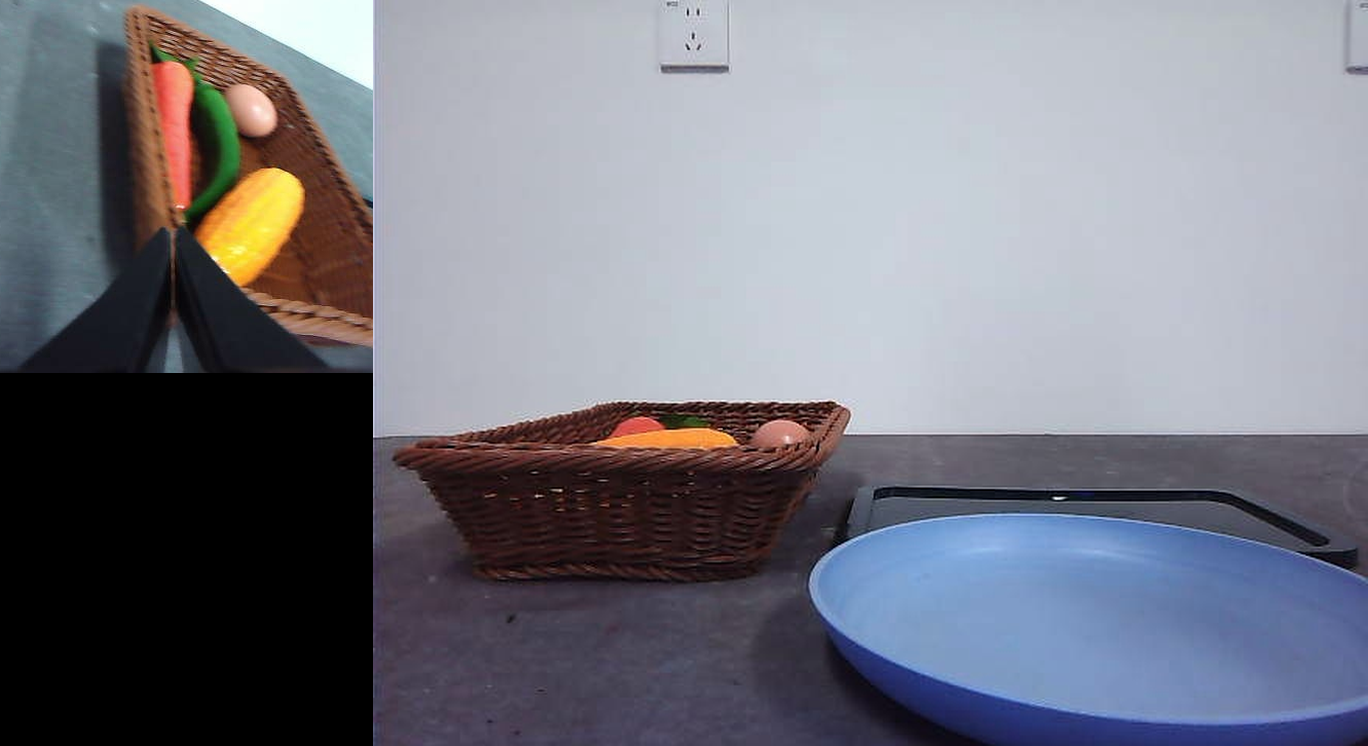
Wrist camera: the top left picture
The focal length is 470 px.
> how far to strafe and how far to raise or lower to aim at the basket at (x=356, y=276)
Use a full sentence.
You point straight at the basket at (x=356, y=276) after moving 13 cm to the right and 14 cm down.
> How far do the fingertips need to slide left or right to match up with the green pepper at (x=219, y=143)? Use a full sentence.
The arm's lateral step to align the jaws with the green pepper at (x=219, y=143) is 4 cm to the right.
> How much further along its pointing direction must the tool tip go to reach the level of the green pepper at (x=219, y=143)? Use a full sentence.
The approach-axis offset between the TCP and the green pepper at (x=219, y=143) is 23 cm.
